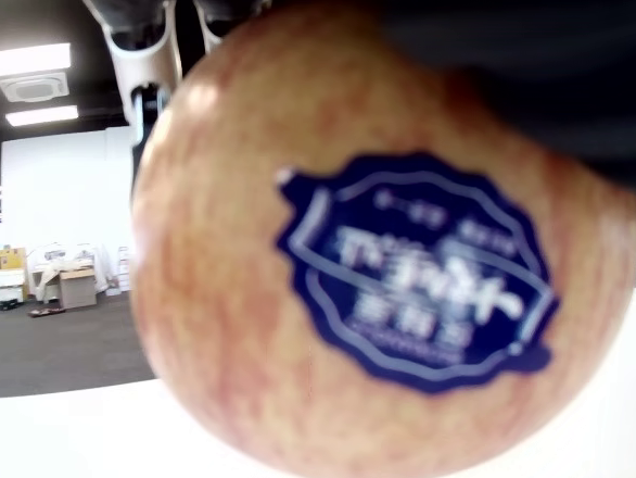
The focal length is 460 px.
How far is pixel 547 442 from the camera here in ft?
0.95

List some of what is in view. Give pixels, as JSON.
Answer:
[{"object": "dark blue sticker", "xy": [427, 272]}]

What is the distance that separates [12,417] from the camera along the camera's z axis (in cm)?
38.2

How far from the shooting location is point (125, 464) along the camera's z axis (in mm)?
321

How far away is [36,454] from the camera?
1.026ft

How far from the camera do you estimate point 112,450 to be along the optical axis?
0.34 m

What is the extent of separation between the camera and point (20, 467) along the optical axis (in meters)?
0.28

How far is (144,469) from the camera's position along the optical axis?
31.5 centimetres

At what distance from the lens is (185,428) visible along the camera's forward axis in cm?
39.7
